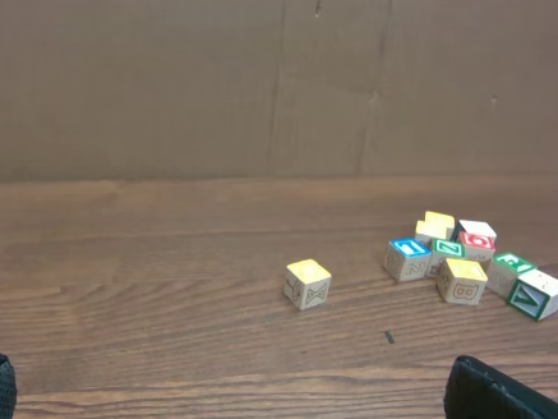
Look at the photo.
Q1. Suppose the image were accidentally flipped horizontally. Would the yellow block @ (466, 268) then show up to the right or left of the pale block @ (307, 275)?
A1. Left

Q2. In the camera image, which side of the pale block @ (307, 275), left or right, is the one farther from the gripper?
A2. Right

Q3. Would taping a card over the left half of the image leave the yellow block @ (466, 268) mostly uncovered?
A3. Yes

